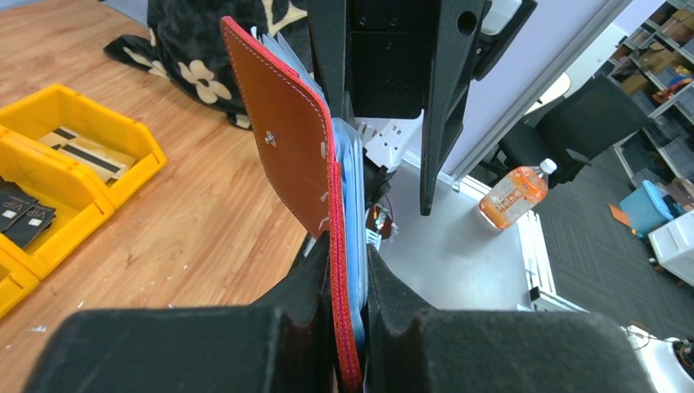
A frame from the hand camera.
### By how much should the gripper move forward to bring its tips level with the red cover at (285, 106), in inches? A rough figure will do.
About 1 inch, forward only.

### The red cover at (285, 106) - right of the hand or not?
No.

